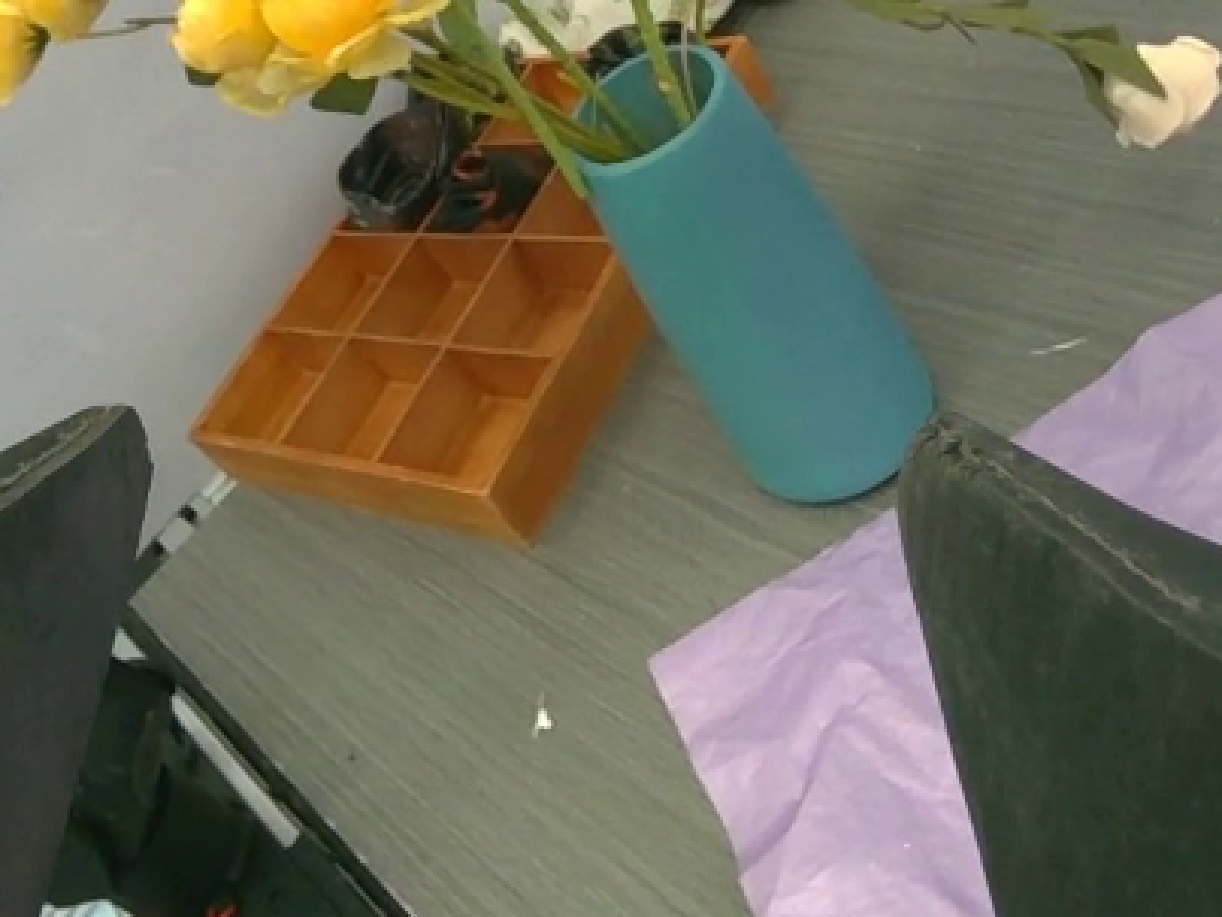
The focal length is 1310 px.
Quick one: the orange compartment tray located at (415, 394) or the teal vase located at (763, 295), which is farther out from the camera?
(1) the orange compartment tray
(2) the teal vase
1
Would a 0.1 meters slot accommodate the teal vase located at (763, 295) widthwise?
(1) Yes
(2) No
1
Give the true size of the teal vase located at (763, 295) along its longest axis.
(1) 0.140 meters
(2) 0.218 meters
2
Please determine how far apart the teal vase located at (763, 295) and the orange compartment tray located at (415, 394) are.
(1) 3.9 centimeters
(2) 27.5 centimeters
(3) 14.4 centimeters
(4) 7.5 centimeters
2
